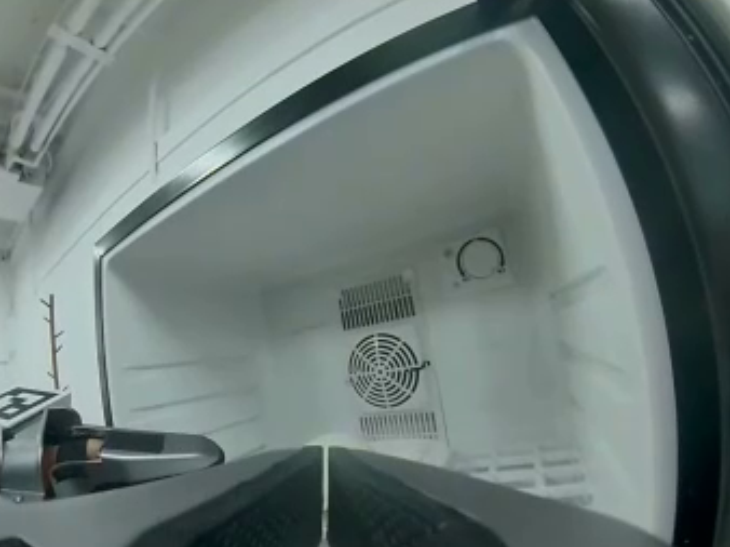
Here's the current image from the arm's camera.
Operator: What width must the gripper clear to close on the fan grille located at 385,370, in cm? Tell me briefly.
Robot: Width-wise, the fan grille located at 385,370 comes in at 8.1 cm.
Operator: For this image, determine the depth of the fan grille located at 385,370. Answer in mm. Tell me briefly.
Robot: In this image, the depth of the fan grille located at 385,370 is roughly 334 mm.
